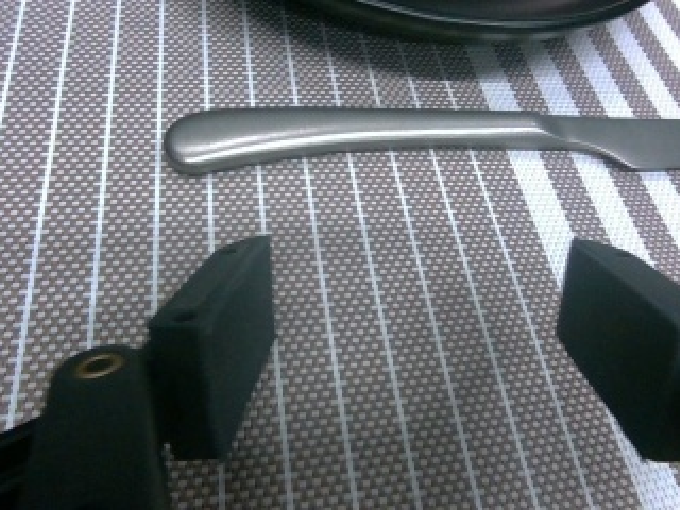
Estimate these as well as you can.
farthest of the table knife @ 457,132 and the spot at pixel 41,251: The table knife @ 457,132.
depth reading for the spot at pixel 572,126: 5.7 inches.
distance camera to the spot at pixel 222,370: 2.8 inches.
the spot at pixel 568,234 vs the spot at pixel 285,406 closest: The spot at pixel 285,406.
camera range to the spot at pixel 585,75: 6.4 inches.
